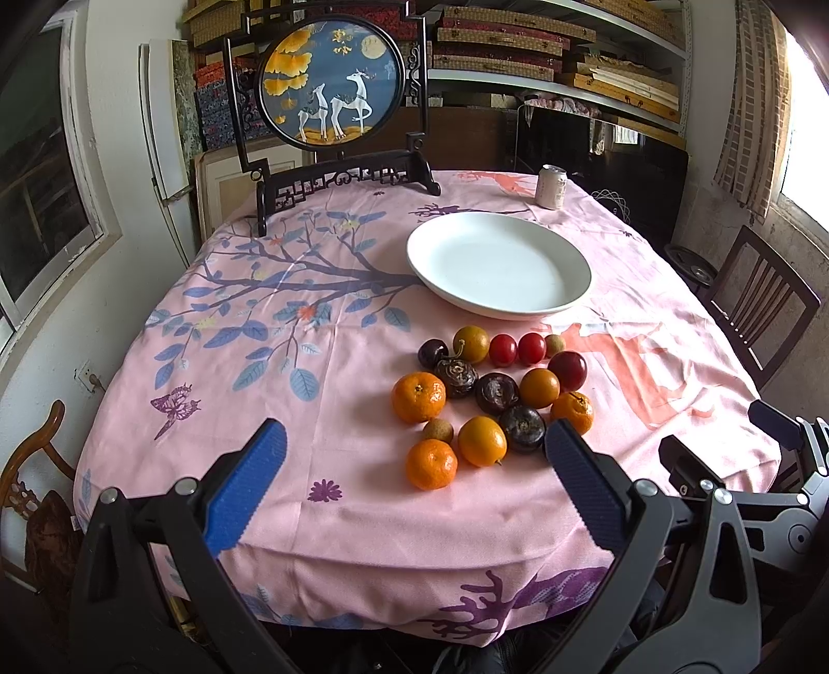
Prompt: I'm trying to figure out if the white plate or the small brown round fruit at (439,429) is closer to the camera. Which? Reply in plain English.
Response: That would be the small brown round fruit.

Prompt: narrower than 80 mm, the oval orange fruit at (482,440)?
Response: Yes.

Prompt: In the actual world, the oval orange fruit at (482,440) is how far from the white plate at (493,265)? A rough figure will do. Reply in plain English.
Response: Somewhere around 276 mm.

